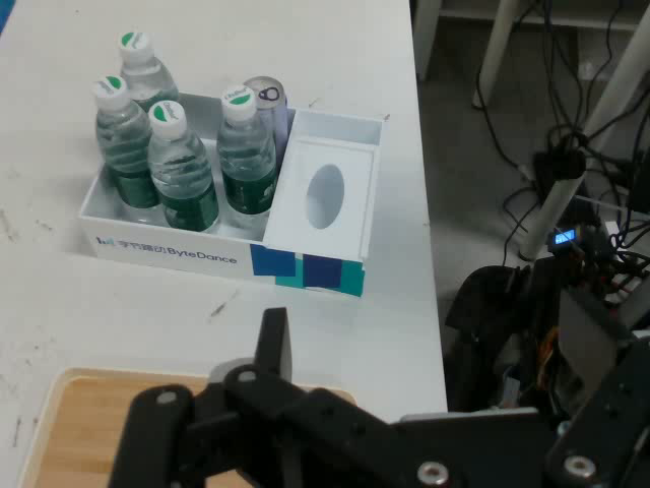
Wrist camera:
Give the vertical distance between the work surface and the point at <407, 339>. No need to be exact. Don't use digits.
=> Zero centimetres.
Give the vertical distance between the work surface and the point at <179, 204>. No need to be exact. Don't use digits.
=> Nine centimetres.
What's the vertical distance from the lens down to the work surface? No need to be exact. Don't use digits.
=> Sixty centimetres.
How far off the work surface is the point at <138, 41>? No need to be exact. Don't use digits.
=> Nineteen centimetres.
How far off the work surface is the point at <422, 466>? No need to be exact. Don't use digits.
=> Fifty-one centimetres.
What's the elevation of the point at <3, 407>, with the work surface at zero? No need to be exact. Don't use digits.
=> Zero centimetres.
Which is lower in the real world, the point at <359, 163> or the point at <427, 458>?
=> The point at <359, 163>.
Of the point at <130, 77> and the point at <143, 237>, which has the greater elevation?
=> The point at <130, 77>.
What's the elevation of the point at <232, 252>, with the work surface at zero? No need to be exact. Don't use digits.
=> Six centimetres.
